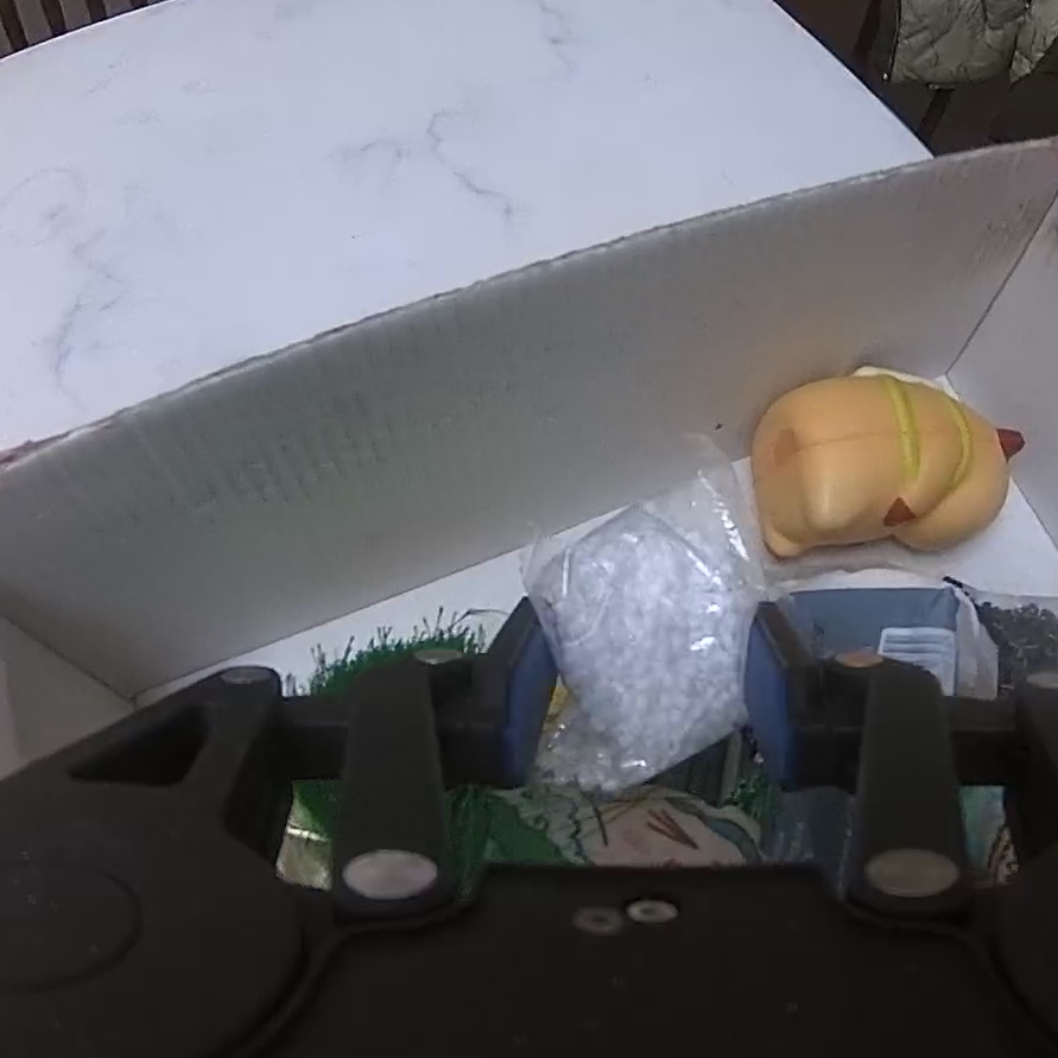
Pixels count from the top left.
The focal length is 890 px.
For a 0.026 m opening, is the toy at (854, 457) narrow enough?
no
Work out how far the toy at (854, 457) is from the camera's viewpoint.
21.5 cm, roughly.
